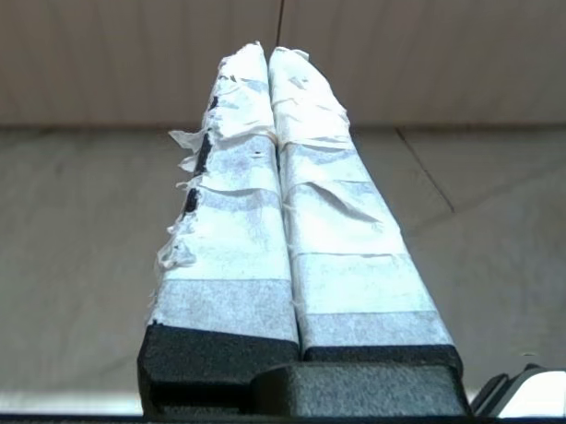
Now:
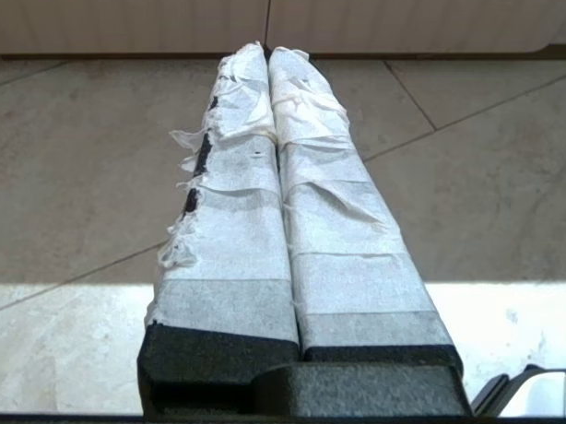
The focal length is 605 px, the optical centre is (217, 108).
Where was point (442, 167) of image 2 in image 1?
[461, 255]
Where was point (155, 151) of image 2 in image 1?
[146, 239]
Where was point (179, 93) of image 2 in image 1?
[174, 167]
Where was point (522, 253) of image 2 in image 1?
[552, 360]
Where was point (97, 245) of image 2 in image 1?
[82, 350]
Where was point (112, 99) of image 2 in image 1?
[101, 173]
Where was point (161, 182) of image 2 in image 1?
[154, 274]
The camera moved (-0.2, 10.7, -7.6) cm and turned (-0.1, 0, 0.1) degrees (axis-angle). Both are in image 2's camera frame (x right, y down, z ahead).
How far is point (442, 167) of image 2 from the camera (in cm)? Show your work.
Same point in image 1: (461, 255)
Lens distortion: small
Without the rotation = (461, 255) rotated by (0.1, 0, -0.1) degrees = (461, 253)
Shift in y = 253 - 167 = 86 px
Pixels from centre = 253 - 108 = 145 px
Depth = (focal length × move down - pixels from centre × move ahead) / shift = (605 × 10.7 - 145 × (-7.6)) / 86 = (6473.5 - (-1102)) / 86 = 7575.5 / 86 = 88.1 cm
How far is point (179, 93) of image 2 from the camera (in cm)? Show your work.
Same point in image 1: (174, 167)
Lens distortion: small
Without the rotation = (174, 167) rotated by (0.1, 0, -0.1) degrees = (174, 166)
Shift in y = 166 - 93 = 73 px
Pixels from centre = 166 - 108 = 58 px
Depth = (focal length × move down - pixels from centre × move ahead) / shift = (605 × 10.7 - 58 × (-7.6)) / 73 = (6473.5 - (-440.8)) / 73 = 6914.3 / 73 = 94.7 cm
